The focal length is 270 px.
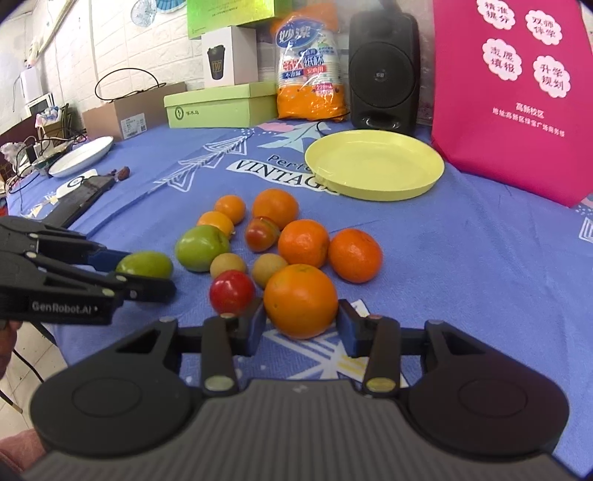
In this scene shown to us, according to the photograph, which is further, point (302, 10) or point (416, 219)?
point (302, 10)

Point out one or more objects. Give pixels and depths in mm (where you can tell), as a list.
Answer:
- pink bag (519, 92)
- red tomato (232, 292): 165 mm
- black speaker (383, 70): 386 mm
- pale yellow plate (374, 164): 357 mm
- large orange (300, 300): 125 mm
- red-green tomato (261, 232): 227 mm

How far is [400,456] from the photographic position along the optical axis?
0.113ft

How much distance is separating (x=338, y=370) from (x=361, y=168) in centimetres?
27.4

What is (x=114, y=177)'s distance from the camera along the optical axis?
1.285 ft

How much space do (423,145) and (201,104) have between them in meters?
0.478

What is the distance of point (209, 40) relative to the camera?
0.499 m

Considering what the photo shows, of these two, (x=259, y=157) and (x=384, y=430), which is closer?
(x=384, y=430)

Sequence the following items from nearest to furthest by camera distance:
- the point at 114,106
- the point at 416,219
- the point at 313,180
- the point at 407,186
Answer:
1. the point at 416,219
2. the point at 407,186
3. the point at 313,180
4. the point at 114,106

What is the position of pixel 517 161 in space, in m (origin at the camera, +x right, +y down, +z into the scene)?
(0.306, -0.106, 0.284)

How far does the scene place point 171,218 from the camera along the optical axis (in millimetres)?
291

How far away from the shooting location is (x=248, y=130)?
0.504 metres

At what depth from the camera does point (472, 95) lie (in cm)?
29.0

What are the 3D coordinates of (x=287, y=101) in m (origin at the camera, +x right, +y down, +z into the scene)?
(-0.023, -0.284, 0.525)

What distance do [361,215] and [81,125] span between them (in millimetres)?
1718

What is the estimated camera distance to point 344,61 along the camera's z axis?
506 millimetres

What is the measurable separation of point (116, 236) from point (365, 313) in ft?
0.902

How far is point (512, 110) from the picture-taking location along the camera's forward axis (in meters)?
0.271
